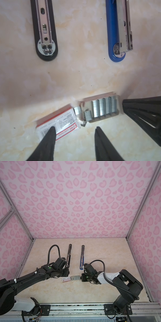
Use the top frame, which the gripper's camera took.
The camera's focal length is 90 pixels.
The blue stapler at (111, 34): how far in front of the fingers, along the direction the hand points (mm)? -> 133 millimetres
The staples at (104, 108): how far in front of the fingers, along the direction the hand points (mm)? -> 79 millimetres
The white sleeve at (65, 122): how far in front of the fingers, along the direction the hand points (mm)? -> 49 millimetres
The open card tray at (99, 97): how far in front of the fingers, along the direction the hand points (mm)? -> 90 millimetres
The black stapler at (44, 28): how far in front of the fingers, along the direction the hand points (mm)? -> 87 millimetres
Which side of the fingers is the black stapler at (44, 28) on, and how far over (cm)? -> left 4.2 centimetres
